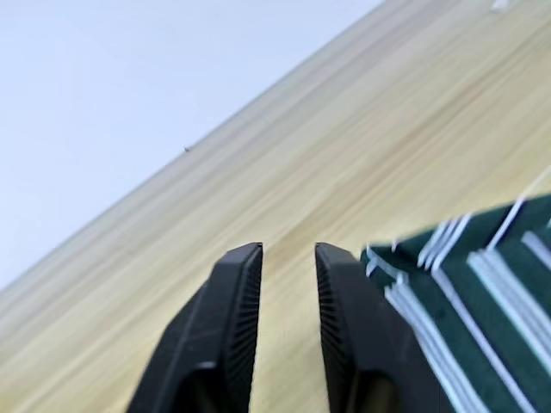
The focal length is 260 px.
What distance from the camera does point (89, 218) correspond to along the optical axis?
44.9 cm

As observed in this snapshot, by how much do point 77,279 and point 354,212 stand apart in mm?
404

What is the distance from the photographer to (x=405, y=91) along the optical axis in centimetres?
32.9

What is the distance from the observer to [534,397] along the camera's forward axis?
0.416 ft

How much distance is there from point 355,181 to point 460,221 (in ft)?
0.329

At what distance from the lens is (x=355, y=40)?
0.502 metres

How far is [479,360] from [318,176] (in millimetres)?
211

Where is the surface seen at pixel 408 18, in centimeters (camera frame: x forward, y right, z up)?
(46.8, 23.2, 36.7)

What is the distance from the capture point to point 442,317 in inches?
6.56

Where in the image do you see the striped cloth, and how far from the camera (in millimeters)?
(483, 284), 168 millimeters

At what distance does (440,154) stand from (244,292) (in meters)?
0.247

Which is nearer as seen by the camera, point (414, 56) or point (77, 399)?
point (77, 399)

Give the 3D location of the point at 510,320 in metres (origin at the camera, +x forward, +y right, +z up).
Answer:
(0.152, 0.136, -0.058)

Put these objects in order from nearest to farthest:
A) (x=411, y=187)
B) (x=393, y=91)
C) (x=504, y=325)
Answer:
(x=504, y=325) → (x=411, y=187) → (x=393, y=91)

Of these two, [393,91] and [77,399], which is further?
[393,91]

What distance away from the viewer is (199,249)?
310mm

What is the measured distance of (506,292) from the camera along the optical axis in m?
0.161

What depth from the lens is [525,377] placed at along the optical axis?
0.438 feet
